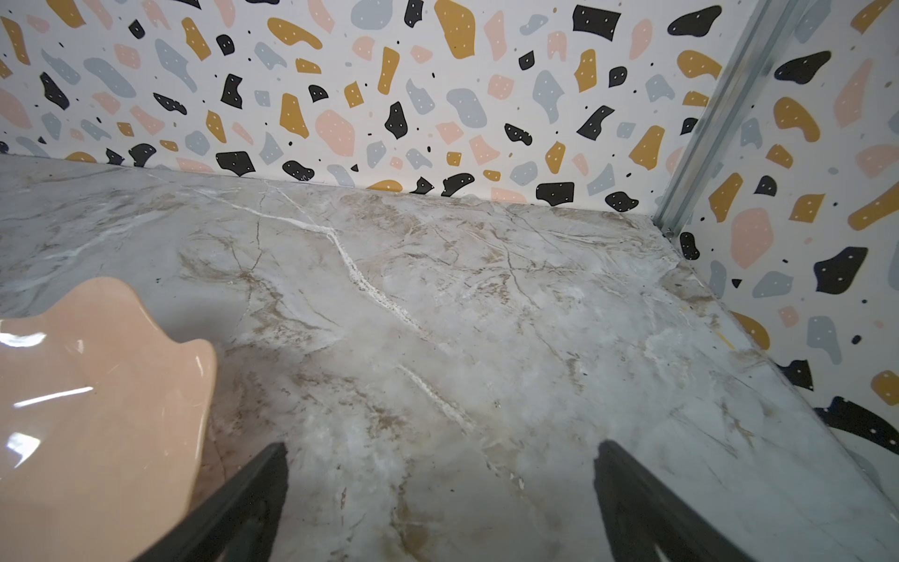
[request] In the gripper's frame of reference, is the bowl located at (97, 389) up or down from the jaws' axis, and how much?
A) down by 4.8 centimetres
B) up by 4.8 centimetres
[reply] A
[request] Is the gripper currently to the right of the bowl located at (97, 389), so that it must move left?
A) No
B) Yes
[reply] B
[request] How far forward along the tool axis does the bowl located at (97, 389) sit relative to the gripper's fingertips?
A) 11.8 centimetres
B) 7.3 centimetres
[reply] B
